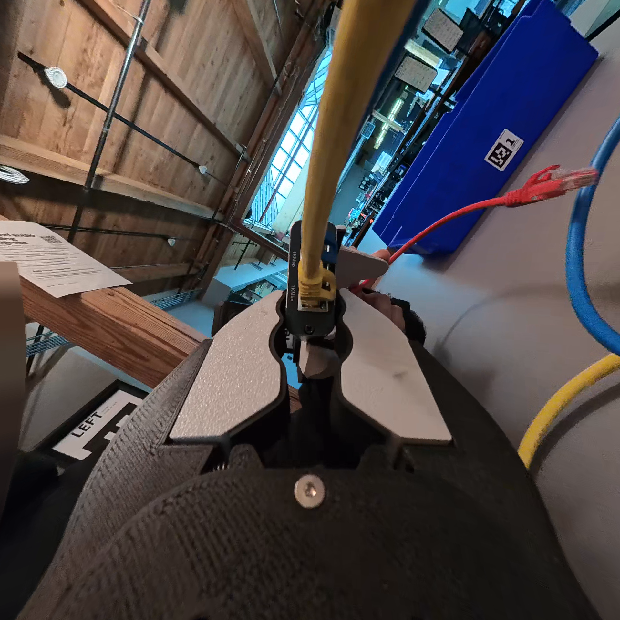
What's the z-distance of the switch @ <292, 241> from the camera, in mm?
116 mm
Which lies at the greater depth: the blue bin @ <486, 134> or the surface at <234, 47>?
The surface at <234, 47>
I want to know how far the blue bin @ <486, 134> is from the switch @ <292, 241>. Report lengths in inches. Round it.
14 in
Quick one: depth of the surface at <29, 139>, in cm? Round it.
211 cm
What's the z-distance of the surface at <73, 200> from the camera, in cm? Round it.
268 cm
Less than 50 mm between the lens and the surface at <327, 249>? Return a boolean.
False
